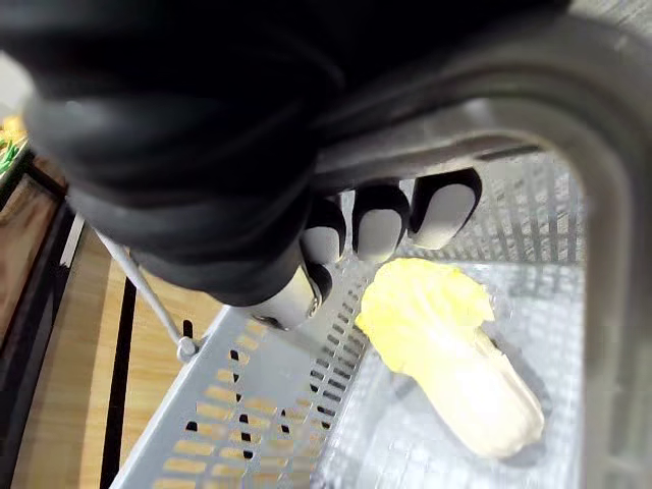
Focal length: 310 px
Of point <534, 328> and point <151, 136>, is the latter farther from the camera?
No
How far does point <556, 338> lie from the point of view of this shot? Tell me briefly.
Roughly 0.246 m.
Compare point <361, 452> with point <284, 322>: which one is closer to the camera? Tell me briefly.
Point <284, 322> is closer to the camera.
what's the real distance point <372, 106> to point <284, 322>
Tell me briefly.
That's roughly 0.074 m.
